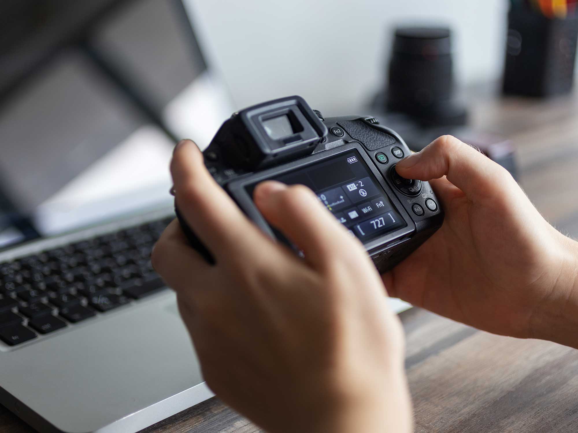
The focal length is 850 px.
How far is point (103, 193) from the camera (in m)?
0.60
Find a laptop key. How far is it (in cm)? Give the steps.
Pixel: (142, 287)
Endpoints: (122, 289), (164, 283)
Size in the image = √((164 − 122)² + (289 − 283)²) = 42 px
True size ≈ 2.5 cm
Distance = focal length × true size / size in the image = 850 × 2.5 / 42 = 50.6 cm
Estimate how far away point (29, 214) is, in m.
0.56
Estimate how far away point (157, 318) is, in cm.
47.8
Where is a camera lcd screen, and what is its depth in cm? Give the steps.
Pixel: (348, 194)
Endpoints: (296, 168), (404, 226)
Size in the image = √((404 − 296)² + (226 − 168)²) = 123 px
True size ≈ 6.2 cm
Distance = focal length × true size / size in the image = 850 × 6.2 / 123 = 42.8 cm
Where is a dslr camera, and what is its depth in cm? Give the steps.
Pixel: (327, 172)
Endpoints: (214, 137), (441, 216)
Size in the image = √((441 − 214)² + (216 − 137)²) = 240 px
True size ≈ 12.1 cm
Distance = focal length × true size / size in the image = 850 × 12.1 / 240 = 42.9 cm
